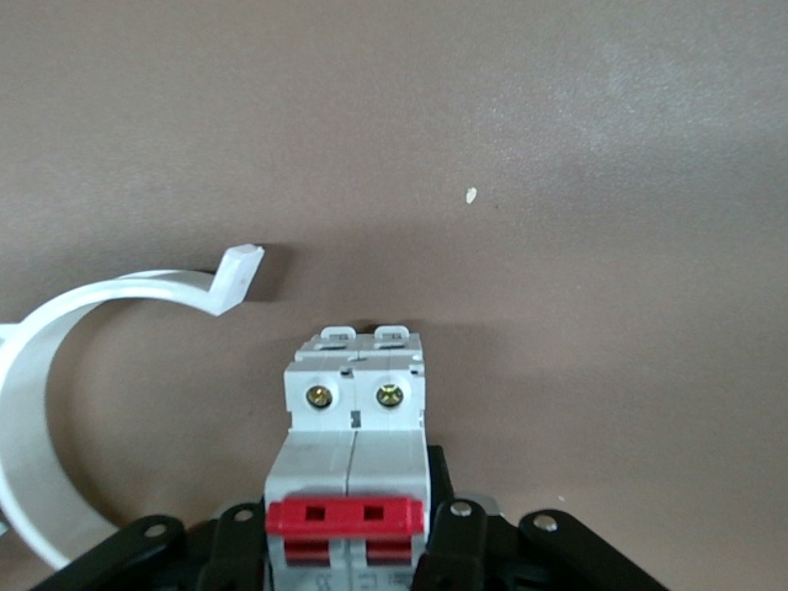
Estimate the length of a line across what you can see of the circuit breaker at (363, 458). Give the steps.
Physical span ≈ 3.6 cm
Edges: (277, 458), (429, 458)
Apparent span = 429 - 277 = 152 px
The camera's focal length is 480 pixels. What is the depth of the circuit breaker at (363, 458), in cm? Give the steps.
Distance from the camera = focal length · physical span / apparent span = 480 · 3.6 / 152 = 11.4 cm
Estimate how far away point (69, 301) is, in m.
0.147
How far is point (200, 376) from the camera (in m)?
0.170
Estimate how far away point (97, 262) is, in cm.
16.3
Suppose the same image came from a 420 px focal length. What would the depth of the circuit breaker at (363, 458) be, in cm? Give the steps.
Distance from the camera = focal length · physical span / apparent span = 420 · 3.6 / 152 = 9.9 cm
